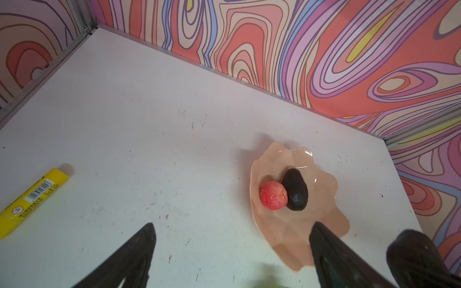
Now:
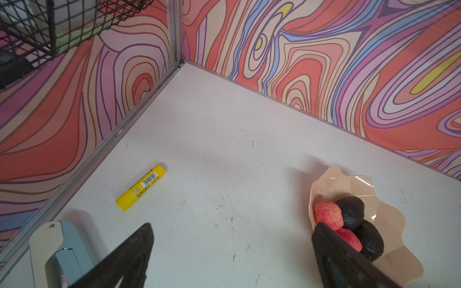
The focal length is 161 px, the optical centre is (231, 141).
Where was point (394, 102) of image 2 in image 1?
[333, 71]
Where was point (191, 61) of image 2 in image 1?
[109, 25]
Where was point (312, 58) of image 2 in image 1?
[253, 23]
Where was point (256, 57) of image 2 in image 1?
[190, 22]
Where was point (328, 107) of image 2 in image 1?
[275, 79]
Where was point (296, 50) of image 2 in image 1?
[234, 12]
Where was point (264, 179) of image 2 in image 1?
[206, 165]
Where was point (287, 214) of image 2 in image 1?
[231, 198]
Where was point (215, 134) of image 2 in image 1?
[143, 119]
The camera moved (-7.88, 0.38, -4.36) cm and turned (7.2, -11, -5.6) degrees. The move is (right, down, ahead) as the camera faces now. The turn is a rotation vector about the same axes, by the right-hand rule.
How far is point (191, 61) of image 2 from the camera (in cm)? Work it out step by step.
Match in image 1: (109, 25)
Lens distortion: small, but non-square pixels can throw off triangulation
Depth ≈ 61.5 cm
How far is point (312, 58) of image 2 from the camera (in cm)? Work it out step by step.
Match in image 1: (253, 23)
Lens distortion: small, but non-square pixels can throw off triangulation
Depth ≈ 49.5 cm
